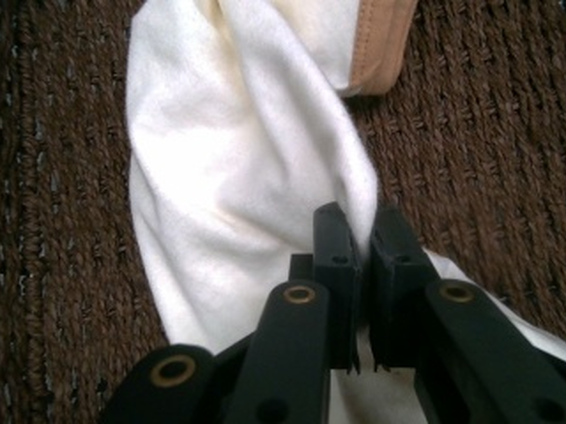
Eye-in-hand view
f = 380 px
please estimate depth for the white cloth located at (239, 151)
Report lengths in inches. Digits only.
4.9

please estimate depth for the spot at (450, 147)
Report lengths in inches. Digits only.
6.1

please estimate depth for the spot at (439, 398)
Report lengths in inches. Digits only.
2.6

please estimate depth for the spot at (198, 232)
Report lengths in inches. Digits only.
4.7

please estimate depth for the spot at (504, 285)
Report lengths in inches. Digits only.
5.6

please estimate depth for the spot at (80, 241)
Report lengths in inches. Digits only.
6.4

